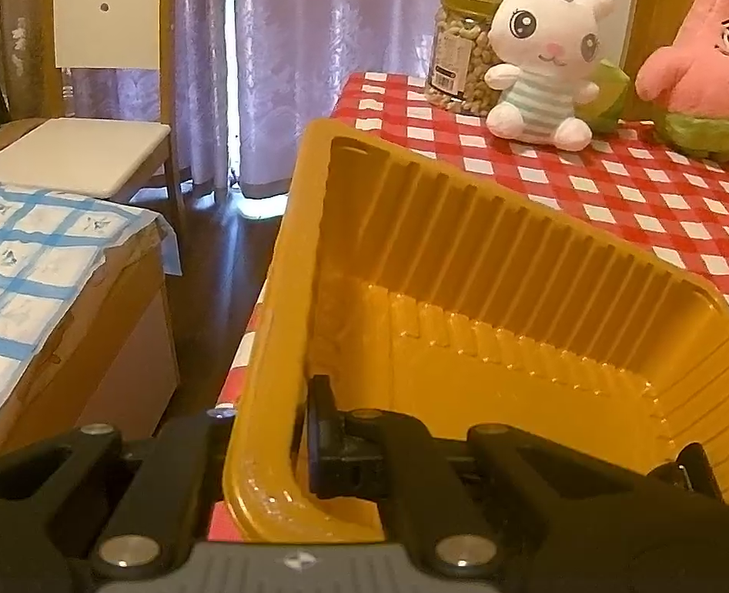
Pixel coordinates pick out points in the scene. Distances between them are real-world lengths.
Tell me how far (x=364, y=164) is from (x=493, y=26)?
36.4 centimetres

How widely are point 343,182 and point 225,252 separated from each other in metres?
1.428

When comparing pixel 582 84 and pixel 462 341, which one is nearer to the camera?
pixel 462 341

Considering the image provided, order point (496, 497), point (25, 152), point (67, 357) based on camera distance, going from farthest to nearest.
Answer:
point (25, 152), point (67, 357), point (496, 497)

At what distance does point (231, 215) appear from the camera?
5.839ft

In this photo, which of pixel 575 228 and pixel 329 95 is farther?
pixel 329 95

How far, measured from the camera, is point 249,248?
65.58 inches

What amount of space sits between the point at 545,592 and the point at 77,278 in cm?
81.3

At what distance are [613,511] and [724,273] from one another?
1.534ft

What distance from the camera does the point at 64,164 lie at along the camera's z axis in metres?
1.127

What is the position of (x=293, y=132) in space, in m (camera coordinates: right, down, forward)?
(-0.206, -0.485, 1.650)

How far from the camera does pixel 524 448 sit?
0.091m

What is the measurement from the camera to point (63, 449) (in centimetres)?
7.6

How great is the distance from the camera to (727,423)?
25.8 centimetres

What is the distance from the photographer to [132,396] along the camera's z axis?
96.2 cm

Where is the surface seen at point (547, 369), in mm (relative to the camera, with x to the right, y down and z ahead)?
(98, 40, 297)

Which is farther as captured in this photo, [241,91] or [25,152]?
[241,91]

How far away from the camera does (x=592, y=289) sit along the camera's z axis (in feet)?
0.979

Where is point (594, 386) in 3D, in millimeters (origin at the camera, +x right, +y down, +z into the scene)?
(129, 51, 301)

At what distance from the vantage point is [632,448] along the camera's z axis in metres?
0.274

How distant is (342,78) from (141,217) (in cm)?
85.6

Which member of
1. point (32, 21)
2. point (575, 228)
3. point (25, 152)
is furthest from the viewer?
point (32, 21)

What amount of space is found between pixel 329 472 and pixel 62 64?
1.559 metres
